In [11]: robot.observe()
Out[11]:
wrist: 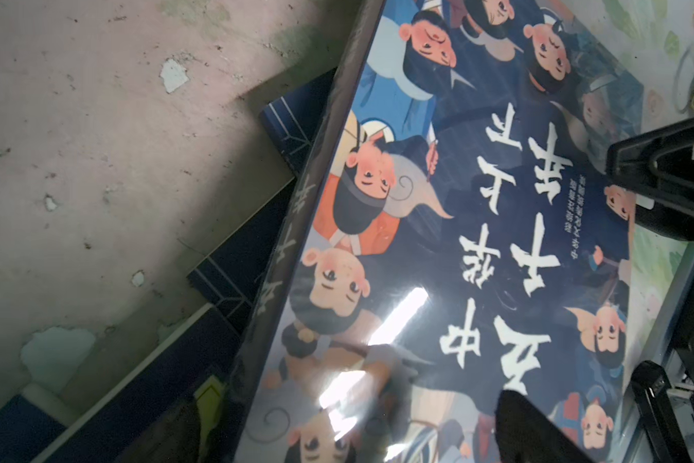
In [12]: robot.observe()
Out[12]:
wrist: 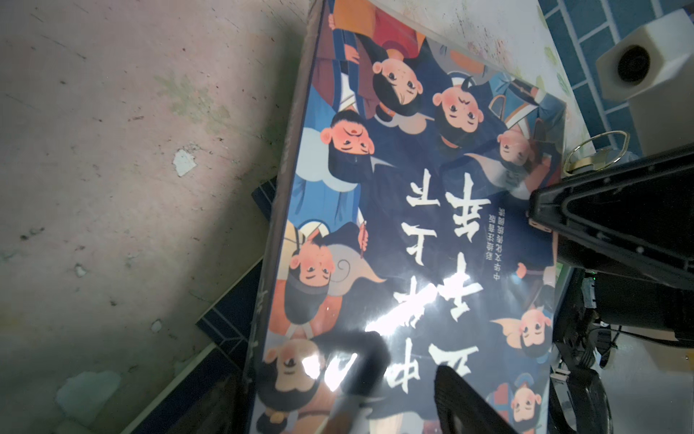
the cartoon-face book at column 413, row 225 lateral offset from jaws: right: 1.5 inches
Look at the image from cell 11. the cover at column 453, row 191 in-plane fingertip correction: right: 1.7 inches, up: 1.3 inches
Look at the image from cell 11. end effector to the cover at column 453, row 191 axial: 2.4 inches
